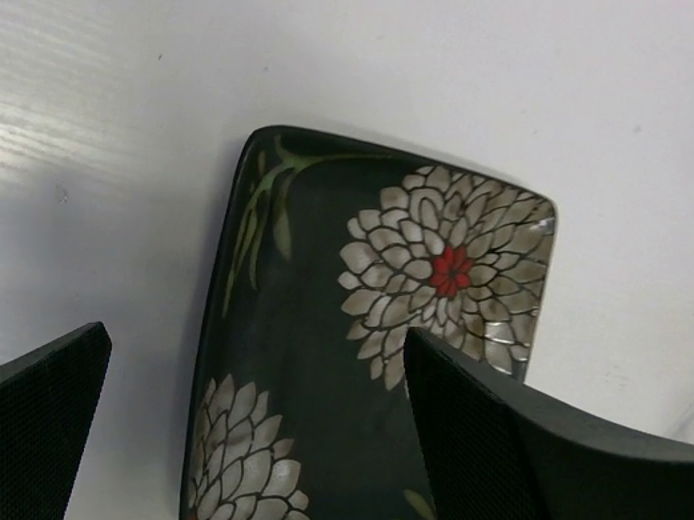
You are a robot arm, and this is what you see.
[INFO] the black flowered plate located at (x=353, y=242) lateral position vs fingertips (centimeters): right by 4
[INFO] fingers to the black flowered plate forward along the gripper's pointing direction (centimeters): 9
